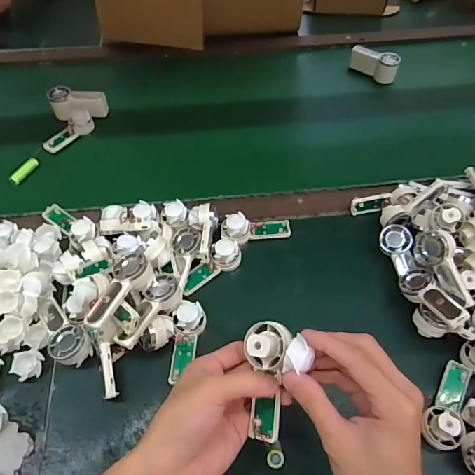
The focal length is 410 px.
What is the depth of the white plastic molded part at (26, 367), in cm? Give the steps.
Edges: (9, 369), (42, 369)
Real span ≈ 3.6 cm
Apparent span = 42 − 9 = 33 px
Distance = focal length × real span ÷ apparent span = 410 × 3.6 ÷ 33 = 44.7 cm
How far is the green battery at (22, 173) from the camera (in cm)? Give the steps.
Edges: (11, 183), (36, 158)
Real span ≈ 5.4 cm
Apparent span = √((36 − 11)² + (183 − 158)²) = 35 px
Distance = focal length × real span ÷ apparent span = 410 × 5.4 ÷ 35 = 63.3 cm
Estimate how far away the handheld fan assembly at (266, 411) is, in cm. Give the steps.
Edges: (270, 321), (254, 439)
Real span ≈ 9.8 cm
Apparent span = √((270 − 254)² + (439 − 321)²) = 119 px
Distance = focal length × real span ÷ apparent span = 410 × 9.8 ÷ 119 = 33.8 cm
